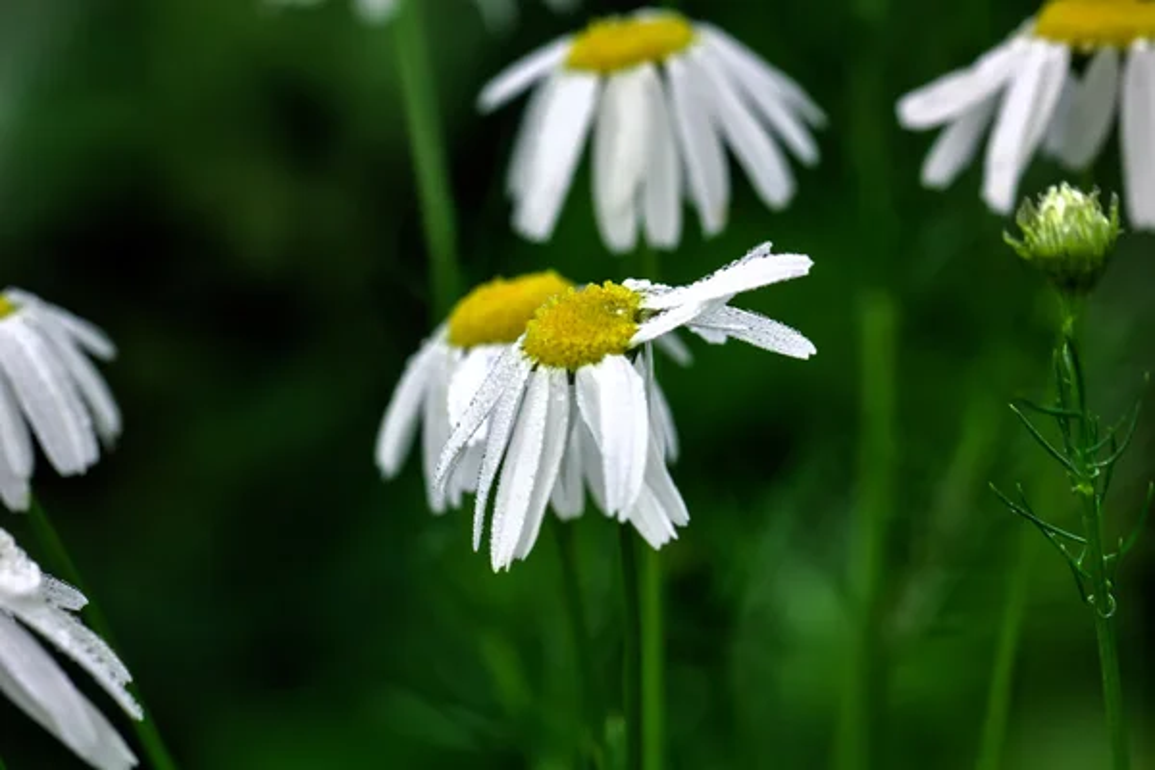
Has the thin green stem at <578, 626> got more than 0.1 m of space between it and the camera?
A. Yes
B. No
A.
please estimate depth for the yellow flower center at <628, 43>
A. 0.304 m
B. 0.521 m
A.
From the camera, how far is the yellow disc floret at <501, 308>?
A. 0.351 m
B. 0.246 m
B.
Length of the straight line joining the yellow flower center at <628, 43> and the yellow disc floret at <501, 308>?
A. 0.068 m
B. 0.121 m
A.
